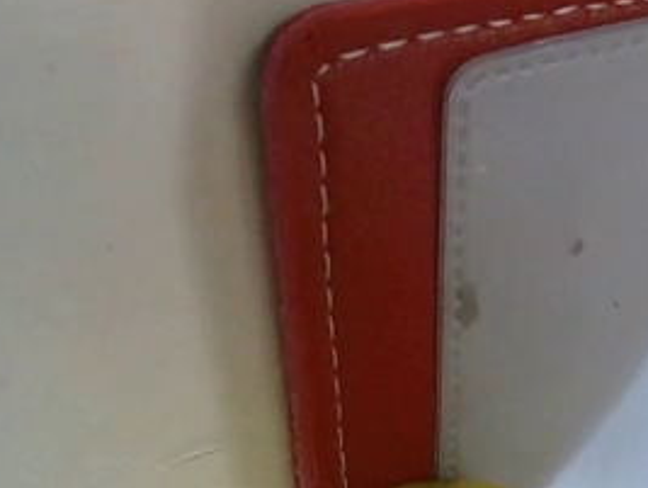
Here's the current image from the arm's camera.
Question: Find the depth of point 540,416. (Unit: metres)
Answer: 0.092

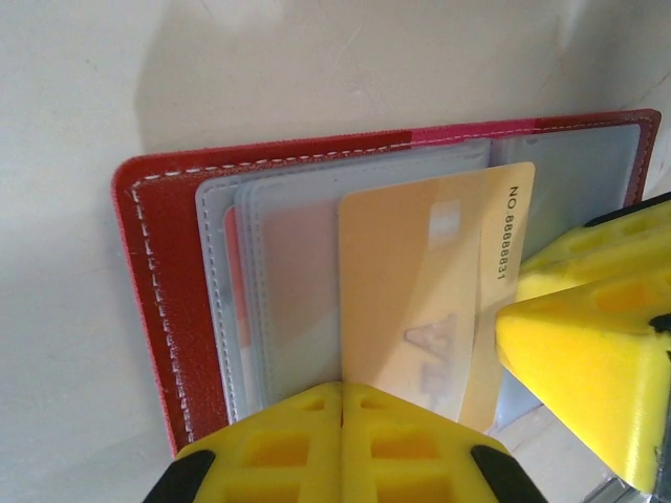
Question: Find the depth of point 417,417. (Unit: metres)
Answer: 0.073

